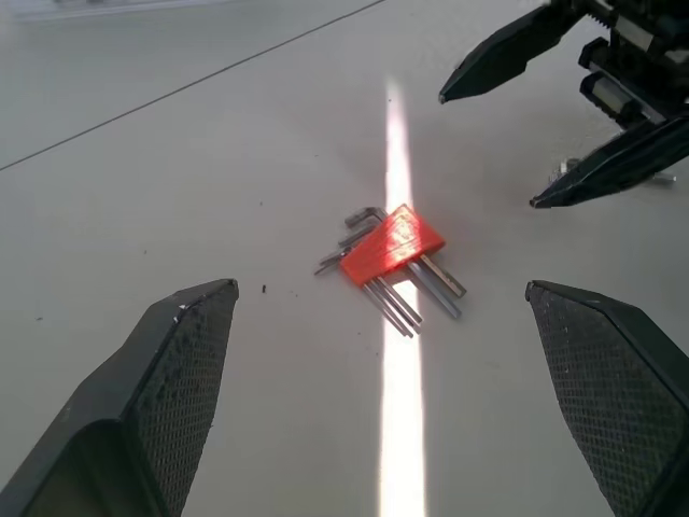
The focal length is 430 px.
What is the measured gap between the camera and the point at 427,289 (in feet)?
0.623

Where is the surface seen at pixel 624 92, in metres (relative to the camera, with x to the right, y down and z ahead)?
(0.128, -0.077, 0.190)

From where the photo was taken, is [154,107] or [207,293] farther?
[154,107]

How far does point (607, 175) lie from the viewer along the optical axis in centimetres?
16.7

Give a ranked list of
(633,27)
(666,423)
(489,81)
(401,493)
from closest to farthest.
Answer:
(666,423) < (401,493) < (633,27) < (489,81)

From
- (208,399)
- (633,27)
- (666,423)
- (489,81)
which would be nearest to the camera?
(666,423)

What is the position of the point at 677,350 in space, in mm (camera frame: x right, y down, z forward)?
(52, 14, 66)

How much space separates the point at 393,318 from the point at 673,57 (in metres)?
0.152

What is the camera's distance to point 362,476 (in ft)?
0.465

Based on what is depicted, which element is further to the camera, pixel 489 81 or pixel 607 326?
pixel 489 81

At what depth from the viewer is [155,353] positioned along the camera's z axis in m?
0.064

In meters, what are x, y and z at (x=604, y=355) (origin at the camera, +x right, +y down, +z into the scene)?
(0.046, 0.017, 0.073)

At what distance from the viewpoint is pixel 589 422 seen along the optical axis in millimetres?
79

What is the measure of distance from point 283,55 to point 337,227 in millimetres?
155

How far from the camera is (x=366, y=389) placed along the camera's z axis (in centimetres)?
16.2

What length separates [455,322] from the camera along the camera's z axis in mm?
182

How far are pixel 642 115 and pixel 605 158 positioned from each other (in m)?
0.042

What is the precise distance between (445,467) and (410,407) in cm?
2.3

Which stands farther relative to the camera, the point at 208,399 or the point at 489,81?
the point at 489,81

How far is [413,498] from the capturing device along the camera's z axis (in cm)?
13.9

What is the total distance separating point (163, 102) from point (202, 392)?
227 mm

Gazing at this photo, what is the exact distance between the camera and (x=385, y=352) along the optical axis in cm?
17.1

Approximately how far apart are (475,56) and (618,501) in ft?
0.655
